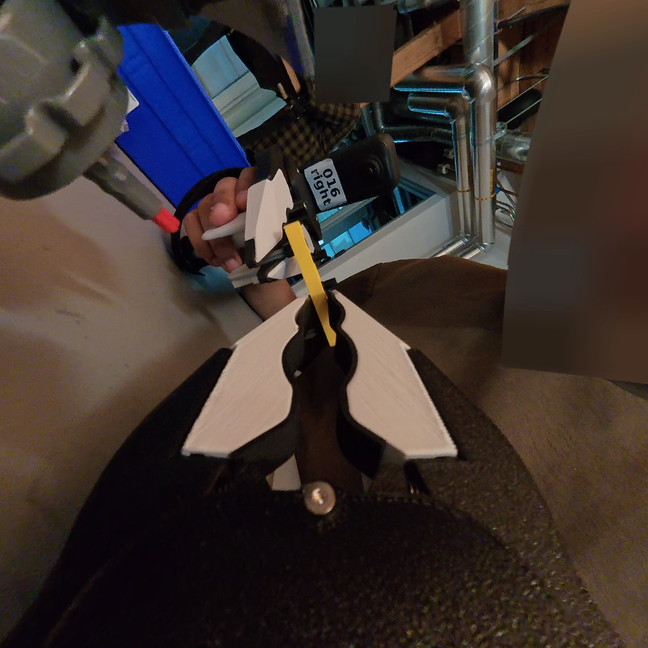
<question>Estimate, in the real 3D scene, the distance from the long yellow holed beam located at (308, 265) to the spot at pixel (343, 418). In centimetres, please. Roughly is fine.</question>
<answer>9 cm</answer>
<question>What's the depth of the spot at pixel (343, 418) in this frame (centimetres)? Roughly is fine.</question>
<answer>7 cm</answer>
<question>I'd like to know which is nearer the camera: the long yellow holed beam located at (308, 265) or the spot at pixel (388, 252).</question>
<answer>the long yellow holed beam located at (308, 265)</answer>
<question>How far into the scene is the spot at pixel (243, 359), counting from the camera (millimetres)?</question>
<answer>91 mm</answer>
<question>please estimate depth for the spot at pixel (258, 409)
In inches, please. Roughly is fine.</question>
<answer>3 in</answer>
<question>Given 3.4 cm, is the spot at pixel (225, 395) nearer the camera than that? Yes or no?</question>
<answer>no</answer>
